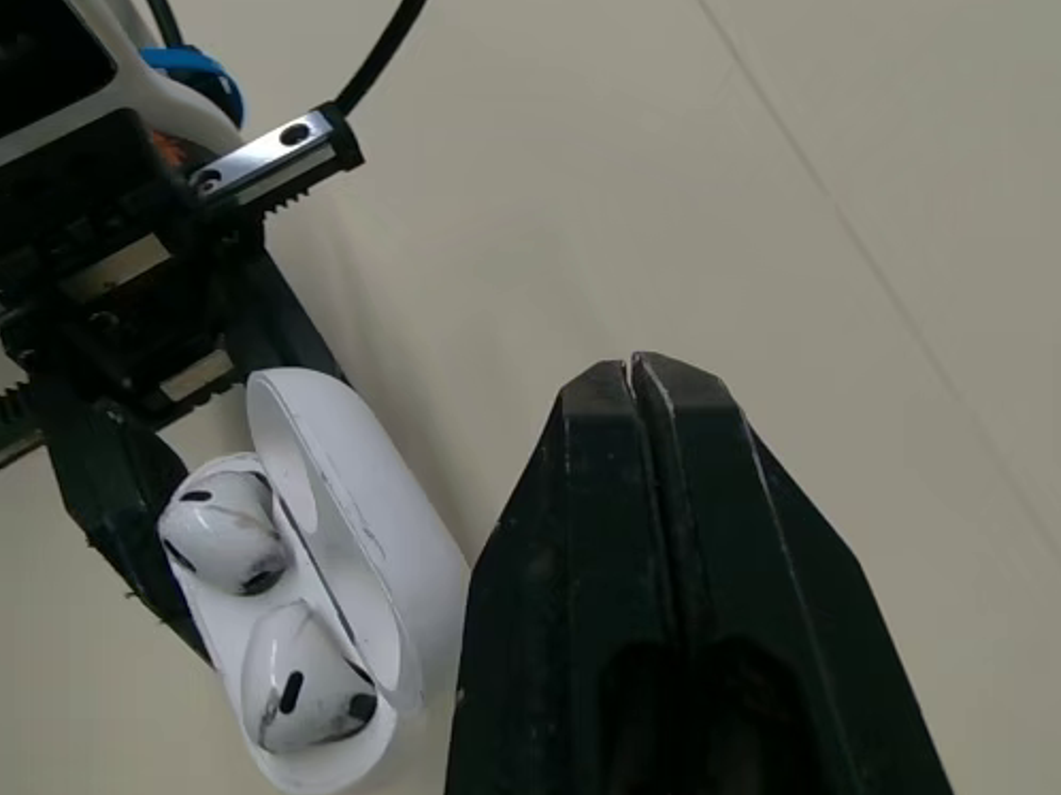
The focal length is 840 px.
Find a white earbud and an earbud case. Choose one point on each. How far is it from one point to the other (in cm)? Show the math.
White earbud: at (303, 698), depth ≈ 9.7 cm
Earbud case: at (380, 565), depth ≈ 9.6 cm
Offset across the image ≈ 1.8 cm
Depth offset = 9.7 − 9.6 = 0.1 cm
Total distance = √(offset across the image² + depth offset²) = √(1.8² + 0.1²) = 1.8 cm
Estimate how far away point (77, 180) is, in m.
0.15
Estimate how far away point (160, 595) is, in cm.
13.2
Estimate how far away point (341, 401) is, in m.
0.12
